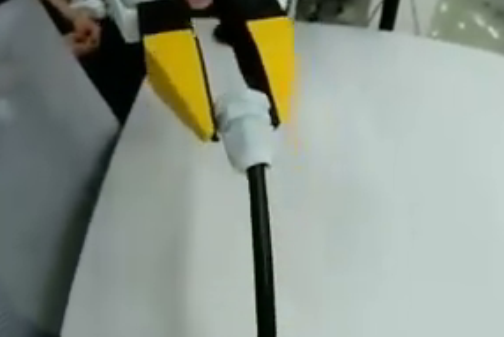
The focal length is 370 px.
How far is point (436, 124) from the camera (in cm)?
38.8
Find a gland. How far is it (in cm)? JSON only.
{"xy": [247, 129], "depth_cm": 12.8}
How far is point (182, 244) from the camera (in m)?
0.265
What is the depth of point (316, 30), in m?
0.542
